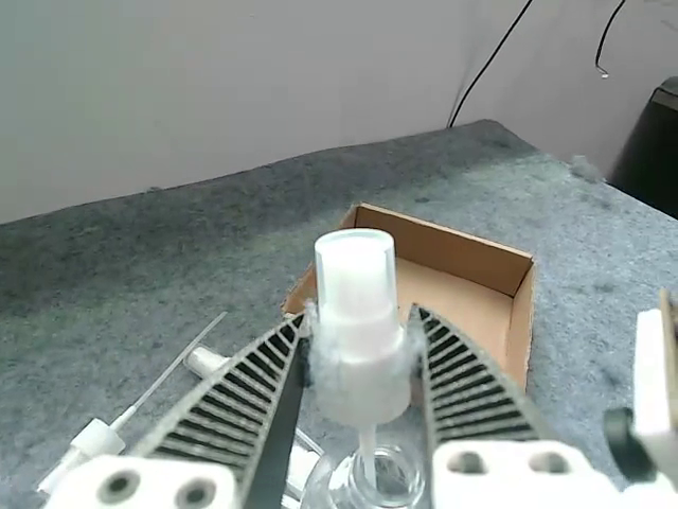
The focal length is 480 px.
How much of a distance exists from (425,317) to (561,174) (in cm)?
56.4

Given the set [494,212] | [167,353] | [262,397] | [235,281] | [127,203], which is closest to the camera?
[262,397]

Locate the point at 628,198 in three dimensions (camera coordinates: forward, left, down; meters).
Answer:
(0.571, -0.345, -0.067)

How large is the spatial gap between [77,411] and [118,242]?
167mm

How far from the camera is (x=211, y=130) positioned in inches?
18.98

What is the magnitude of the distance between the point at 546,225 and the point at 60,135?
47.3 cm

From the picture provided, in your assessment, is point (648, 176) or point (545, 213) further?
point (648, 176)

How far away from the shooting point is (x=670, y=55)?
95.4cm

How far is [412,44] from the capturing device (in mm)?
564

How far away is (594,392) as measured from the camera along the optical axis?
0.345 m

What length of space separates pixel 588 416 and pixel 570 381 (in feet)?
0.094

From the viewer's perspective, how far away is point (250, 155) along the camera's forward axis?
52.6 centimetres

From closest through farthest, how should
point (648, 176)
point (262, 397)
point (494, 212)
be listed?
point (262, 397)
point (494, 212)
point (648, 176)

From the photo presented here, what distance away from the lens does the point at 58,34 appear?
0.362 meters

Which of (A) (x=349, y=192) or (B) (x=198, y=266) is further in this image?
(A) (x=349, y=192)

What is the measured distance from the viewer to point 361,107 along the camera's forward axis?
576 mm

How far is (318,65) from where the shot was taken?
1.667 feet

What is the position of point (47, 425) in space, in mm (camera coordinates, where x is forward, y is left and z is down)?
(277, 169, 98)

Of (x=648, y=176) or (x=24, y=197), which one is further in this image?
(x=648, y=176)

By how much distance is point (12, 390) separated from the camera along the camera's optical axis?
29.1 cm

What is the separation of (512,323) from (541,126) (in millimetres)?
572

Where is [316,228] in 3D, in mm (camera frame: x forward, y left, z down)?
(466, 22, -26)

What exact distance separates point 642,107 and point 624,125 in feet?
0.192
